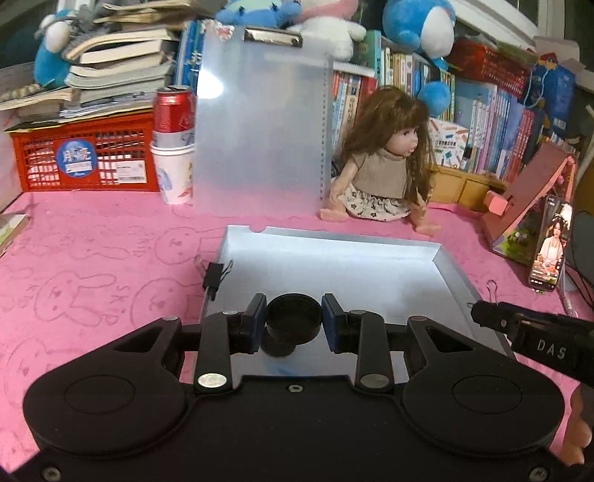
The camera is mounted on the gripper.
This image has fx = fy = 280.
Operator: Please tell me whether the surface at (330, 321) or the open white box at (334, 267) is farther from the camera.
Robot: open white box at (334, 267)
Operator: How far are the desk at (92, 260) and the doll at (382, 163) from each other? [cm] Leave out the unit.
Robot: 46.3
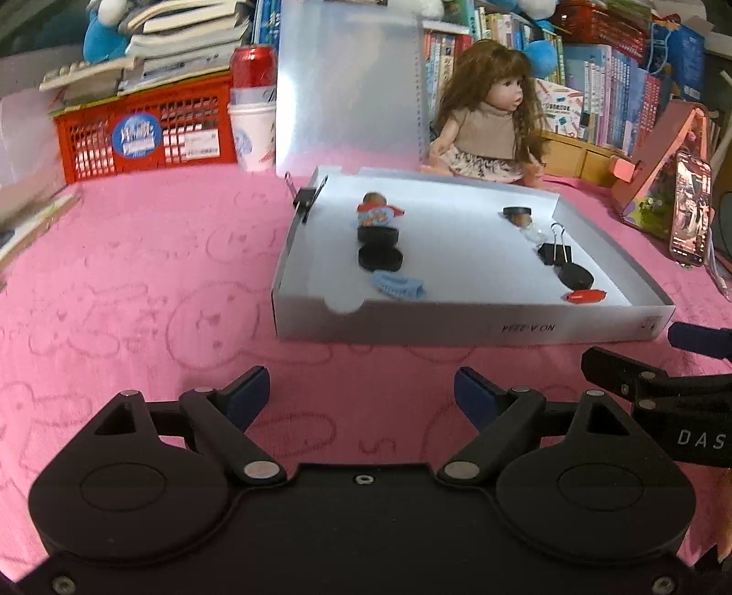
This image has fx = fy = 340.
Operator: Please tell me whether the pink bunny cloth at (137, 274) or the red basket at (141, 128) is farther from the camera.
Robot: red basket
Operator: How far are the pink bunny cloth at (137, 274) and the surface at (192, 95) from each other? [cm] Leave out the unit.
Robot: 34.9
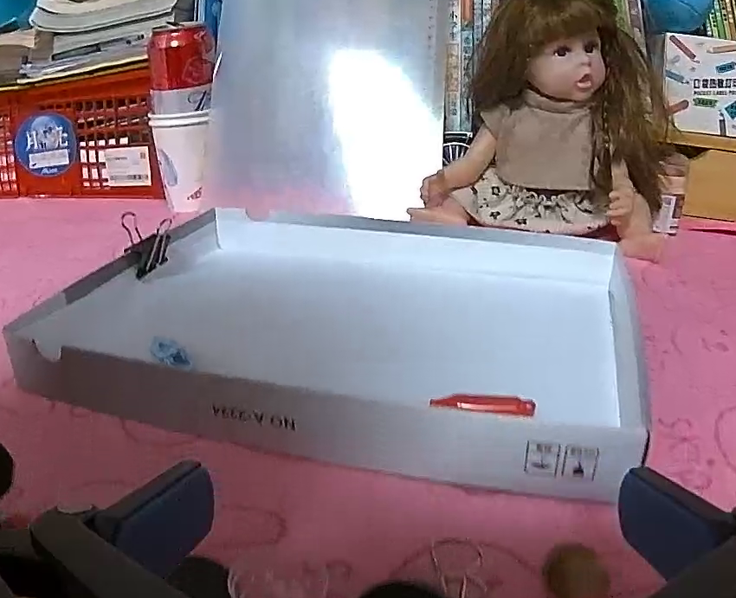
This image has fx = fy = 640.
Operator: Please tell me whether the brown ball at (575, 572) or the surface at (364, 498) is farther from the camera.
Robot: surface at (364, 498)
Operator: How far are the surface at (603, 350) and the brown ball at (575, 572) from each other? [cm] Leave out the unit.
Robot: 17.9
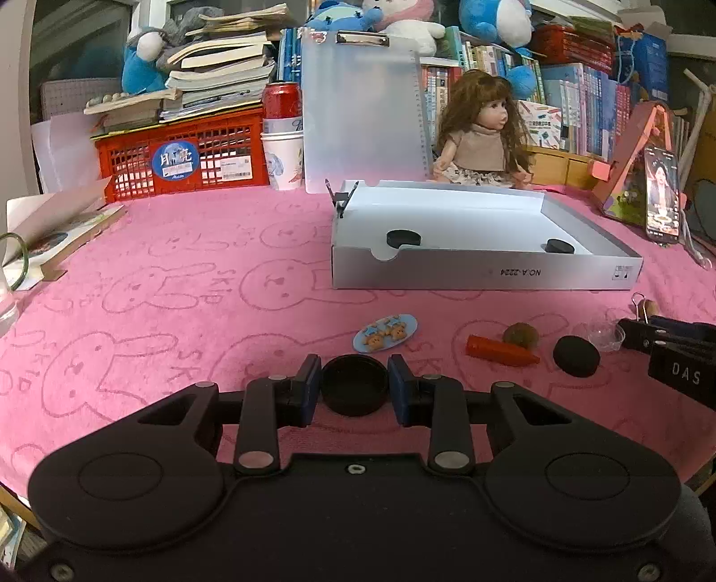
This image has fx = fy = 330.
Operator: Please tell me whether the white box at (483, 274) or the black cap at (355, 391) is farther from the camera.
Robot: white box
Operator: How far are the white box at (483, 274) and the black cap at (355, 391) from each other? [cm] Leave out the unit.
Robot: 14.7
